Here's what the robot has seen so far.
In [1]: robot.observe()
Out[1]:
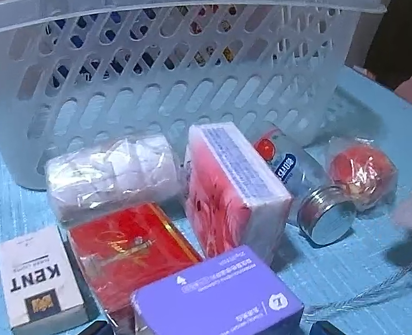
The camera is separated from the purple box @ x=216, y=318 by 13.3 centimetres.
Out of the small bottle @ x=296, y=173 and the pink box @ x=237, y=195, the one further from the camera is the small bottle.
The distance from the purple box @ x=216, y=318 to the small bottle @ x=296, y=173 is 11.4 centimetres.
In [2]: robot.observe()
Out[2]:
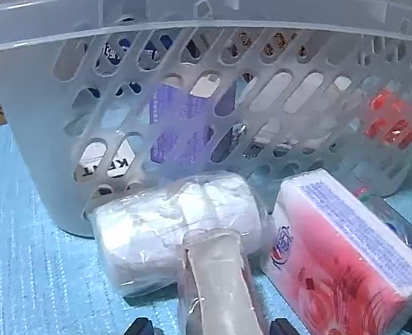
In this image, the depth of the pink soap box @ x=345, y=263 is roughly 13.5 centimetres.
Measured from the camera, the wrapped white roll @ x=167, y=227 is 16.0 centimetres away.
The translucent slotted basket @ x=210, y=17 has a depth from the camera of 13.5 centimetres.
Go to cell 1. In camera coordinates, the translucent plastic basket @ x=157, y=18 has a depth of 20.1 centimetres.
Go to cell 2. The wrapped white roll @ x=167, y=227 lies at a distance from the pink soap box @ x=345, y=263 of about 7.1 centimetres.
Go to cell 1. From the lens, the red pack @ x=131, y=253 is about 17.9 centimetres away.
